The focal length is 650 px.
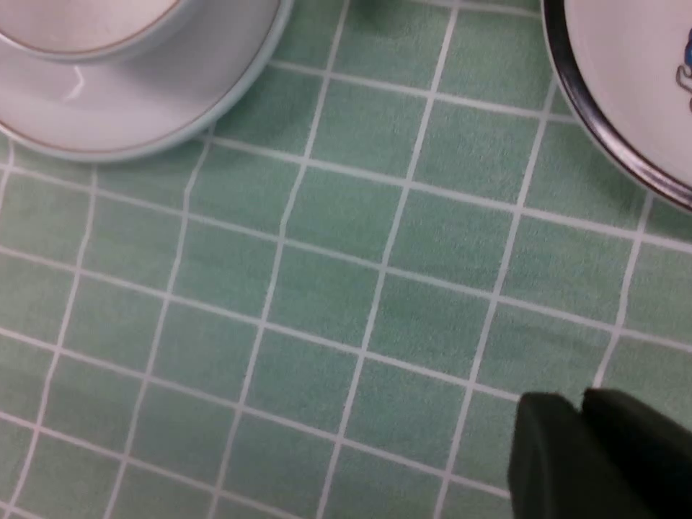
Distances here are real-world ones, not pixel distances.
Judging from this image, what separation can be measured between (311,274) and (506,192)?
0.09 m

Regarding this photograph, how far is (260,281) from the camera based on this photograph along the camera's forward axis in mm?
295

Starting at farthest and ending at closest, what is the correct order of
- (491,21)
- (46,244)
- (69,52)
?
(46,244), (491,21), (69,52)

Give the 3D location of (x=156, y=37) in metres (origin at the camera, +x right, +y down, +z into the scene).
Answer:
(-0.076, -0.089, 0.262)

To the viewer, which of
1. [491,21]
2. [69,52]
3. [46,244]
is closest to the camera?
[69,52]

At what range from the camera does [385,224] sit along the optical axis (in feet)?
0.94

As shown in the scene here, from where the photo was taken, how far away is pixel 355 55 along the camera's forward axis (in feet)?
0.96

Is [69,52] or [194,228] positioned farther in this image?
[194,228]

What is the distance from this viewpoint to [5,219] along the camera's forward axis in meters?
0.32

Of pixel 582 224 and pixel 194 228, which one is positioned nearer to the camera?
pixel 582 224

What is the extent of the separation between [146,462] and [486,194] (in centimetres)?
19.5

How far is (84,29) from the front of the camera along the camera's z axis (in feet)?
0.86

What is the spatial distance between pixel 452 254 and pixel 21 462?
227 mm

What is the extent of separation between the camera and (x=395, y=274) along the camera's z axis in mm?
284

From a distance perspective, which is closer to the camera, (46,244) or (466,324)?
(466,324)

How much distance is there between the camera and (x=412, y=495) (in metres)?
0.28

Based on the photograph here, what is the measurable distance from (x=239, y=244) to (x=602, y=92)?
0.539 feet

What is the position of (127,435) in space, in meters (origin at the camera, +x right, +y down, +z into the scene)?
(-0.101, 0.082, 0.302)

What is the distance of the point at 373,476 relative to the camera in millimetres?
281

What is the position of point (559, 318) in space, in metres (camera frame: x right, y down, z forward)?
(0.088, 0.024, 0.272)

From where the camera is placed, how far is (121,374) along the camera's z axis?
30.4 cm

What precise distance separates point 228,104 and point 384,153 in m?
0.07

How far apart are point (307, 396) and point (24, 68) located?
0.674 ft
